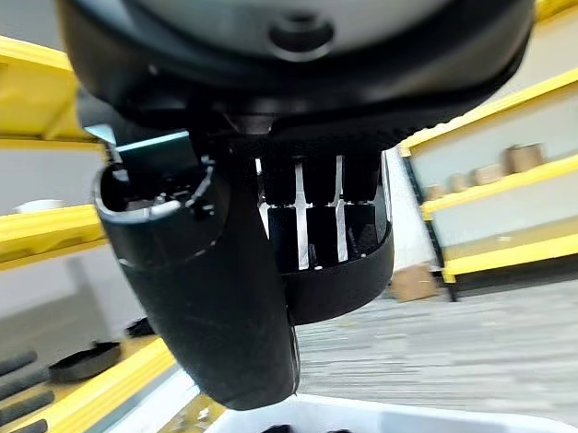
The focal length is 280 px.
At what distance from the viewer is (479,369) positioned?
1.030 metres

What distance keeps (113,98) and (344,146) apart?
0.192ft

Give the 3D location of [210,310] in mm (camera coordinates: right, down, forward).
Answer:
(-22, 26, 76)

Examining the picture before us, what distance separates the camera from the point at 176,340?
80 millimetres

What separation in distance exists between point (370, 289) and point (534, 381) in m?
1.205

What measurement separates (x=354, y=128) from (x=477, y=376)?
130.2 centimetres

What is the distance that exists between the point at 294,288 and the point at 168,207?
6.0cm

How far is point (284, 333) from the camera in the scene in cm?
9.4

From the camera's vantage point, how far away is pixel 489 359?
1.063m

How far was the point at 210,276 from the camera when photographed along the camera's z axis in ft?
0.237

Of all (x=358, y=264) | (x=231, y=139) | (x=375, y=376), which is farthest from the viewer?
(x=375, y=376)

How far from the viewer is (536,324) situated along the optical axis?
1154mm

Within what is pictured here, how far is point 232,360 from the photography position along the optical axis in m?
0.085

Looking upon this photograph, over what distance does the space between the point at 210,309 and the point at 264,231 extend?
2.6 cm

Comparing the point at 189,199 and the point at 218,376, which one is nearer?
the point at 189,199

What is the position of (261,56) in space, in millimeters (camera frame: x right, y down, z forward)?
(-5, -30, 54)

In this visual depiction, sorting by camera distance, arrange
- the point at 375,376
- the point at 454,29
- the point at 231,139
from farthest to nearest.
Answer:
the point at 375,376
the point at 231,139
the point at 454,29

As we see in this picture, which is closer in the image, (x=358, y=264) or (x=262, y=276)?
(x=262, y=276)

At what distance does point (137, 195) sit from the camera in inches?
2.74

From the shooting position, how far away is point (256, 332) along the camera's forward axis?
0.084m

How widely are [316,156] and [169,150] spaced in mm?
44

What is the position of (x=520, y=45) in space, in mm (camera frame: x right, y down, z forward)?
(48, -36, 59)
